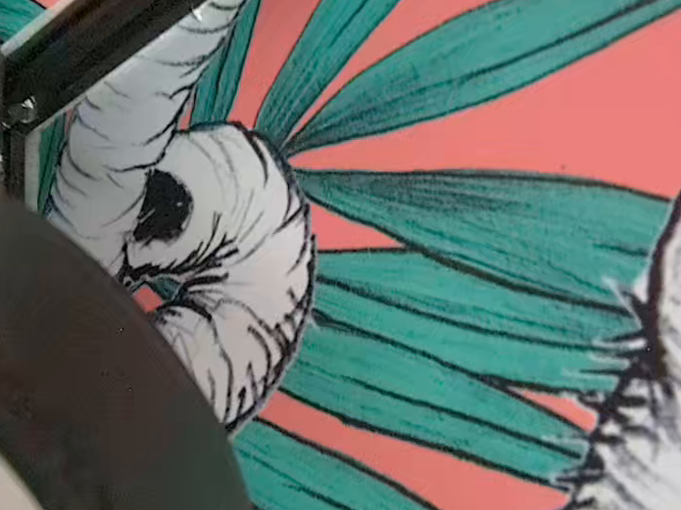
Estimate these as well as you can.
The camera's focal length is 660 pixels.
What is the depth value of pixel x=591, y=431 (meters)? That's 0.204 m.
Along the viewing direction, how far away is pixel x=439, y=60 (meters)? 0.264 m.
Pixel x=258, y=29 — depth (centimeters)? Roughly 31.9 cm from the viewpoint.
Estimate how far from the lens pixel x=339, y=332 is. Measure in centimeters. Close to 25.1 cm.
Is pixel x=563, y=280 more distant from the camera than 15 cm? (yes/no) yes
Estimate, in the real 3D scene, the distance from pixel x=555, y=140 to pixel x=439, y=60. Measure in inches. Somewhere around 2.2 in.
